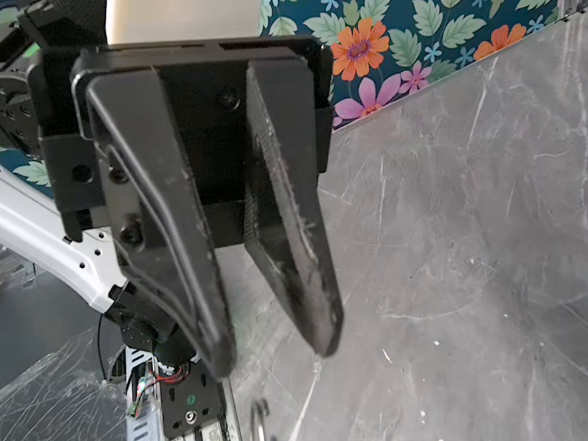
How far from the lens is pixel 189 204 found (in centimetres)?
10.6

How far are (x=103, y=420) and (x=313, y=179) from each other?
0.51m

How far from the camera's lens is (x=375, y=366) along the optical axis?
1.564ft

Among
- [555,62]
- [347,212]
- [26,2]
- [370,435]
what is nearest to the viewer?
[26,2]

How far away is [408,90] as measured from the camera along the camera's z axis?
824 millimetres

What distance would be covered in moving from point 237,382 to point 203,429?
58mm

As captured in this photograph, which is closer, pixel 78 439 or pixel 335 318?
pixel 335 318

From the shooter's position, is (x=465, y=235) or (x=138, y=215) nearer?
(x=138, y=215)

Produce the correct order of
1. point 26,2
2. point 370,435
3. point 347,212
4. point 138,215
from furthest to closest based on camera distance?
point 347,212
point 370,435
point 26,2
point 138,215

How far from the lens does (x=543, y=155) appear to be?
590mm

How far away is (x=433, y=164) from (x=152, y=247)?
1.809ft

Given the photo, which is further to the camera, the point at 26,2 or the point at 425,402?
the point at 425,402

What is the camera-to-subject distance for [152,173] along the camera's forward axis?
0.11 metres

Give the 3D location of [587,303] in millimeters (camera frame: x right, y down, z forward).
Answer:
(283, 75, 458)

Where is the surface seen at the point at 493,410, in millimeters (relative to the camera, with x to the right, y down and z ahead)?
(178, 160, 421)

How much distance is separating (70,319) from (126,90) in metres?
0.61

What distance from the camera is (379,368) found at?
0.47 meters

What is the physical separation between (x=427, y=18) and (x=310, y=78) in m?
0.70

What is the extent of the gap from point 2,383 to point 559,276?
70.1 cm

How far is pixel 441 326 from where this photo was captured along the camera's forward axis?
483mm

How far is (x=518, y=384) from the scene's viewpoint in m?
0.43

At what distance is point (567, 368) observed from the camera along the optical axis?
0.43 meters

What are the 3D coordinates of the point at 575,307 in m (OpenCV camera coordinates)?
(0.271, 0.079, 0.459)
